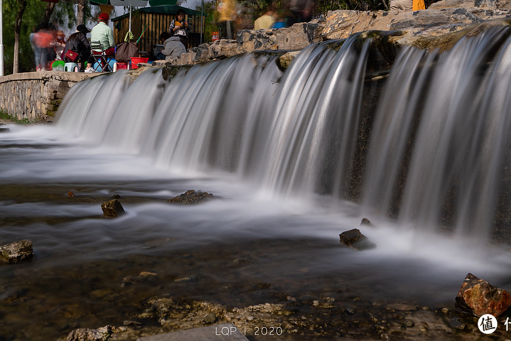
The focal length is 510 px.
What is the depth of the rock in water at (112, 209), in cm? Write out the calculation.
Endpoints: (102, 215), (123, 208)
True size: about 15.2 cm
Size in the image = sqrt((123 - 102)^2 + (215 - 208)^2) = 22 px
Depth = focal length * true size / size in the image = 510 * 15.2 / 22 = 352.4 cm
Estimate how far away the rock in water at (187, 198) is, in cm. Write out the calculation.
Endpoints: (170, 198), (211, 198)
True size: about 33.5 cm
Size in the image = 211 - 170 = 41 px
Depth = focal length * true size / size in the image = 510 * 33.5 / 41 = 416.7 cm
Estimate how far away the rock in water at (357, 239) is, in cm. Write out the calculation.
Endpoints: (339, 234), (375, 246)
True size: about 21.9 cm
Size in the image = sqrt((375 - 339)^2 + (246 - 234)^2) = 38 px
Depth = focal length * true size / size in the image = 510 * 21.9 / 38 = 293.9 cm
